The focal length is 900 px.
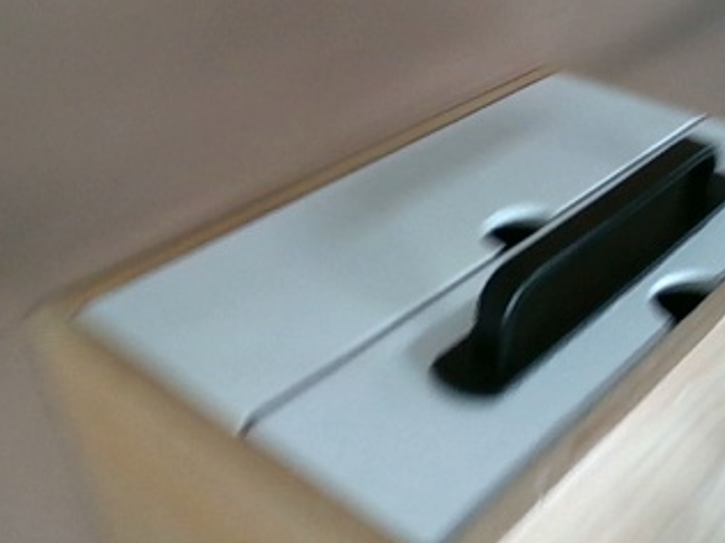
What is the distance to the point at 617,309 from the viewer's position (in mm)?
341

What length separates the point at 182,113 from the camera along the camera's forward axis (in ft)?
1.253

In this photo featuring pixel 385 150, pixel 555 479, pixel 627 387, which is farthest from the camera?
pixel 385 150

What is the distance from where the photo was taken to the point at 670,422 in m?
0.331

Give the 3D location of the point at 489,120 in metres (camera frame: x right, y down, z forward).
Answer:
(0.072, -0.085, 0.498)

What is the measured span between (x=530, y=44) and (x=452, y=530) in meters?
0.367

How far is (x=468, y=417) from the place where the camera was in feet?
0.991

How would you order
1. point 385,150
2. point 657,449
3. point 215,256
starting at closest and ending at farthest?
point 657,449, point 215,256, point 385,150

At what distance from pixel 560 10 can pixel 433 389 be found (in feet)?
1.104

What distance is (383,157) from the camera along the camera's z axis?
1.542 ft

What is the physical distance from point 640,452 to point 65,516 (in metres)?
0.257

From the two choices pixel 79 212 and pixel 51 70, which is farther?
pixel 79 212

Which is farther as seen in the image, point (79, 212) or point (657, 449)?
point (79, 212)

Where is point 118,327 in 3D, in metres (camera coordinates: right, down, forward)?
(-0.095, 0.022, 0.363)

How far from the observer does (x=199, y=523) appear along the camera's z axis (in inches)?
13.20

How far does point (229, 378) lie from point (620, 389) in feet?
0.460

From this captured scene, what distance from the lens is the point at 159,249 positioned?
1.314ft

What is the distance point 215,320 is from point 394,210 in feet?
0.351

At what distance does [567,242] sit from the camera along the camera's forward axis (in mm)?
317

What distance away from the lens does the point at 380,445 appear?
295 millimetres

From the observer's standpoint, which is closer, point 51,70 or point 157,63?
point 51,70

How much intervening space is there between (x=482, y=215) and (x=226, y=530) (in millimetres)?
180

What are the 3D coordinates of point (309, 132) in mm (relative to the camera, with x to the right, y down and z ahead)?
(-25, -68, 440)
